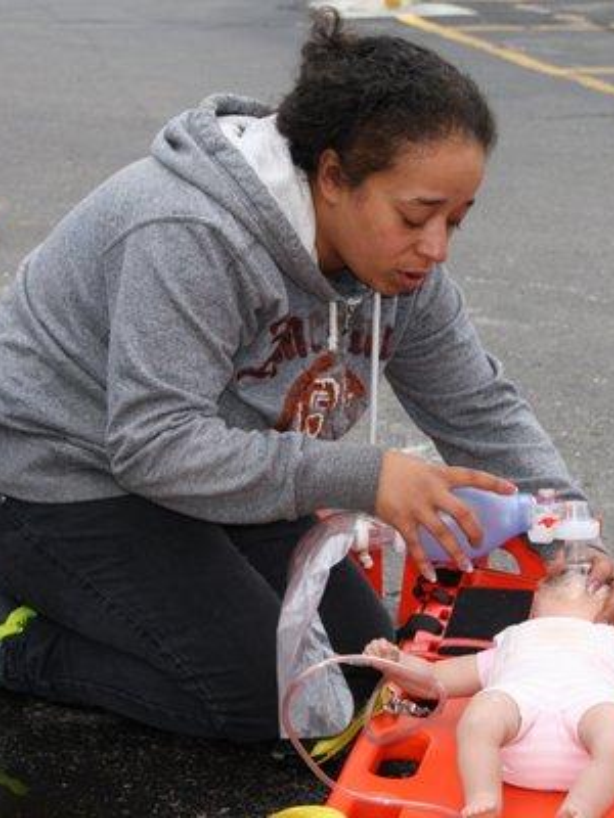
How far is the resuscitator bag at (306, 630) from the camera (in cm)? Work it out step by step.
Edges: (336, 513), (309, 739)
Physical size ≈ 37.9 cm
Size in the image = √((336 − 309)² + (739 − 513)²) = 228 px
Focal length ≈ 2050 px
Distance from the camera = focal length × physical size ÷ size in the image = 2050 × 37.9 ÷ 228 = 340.8 cm
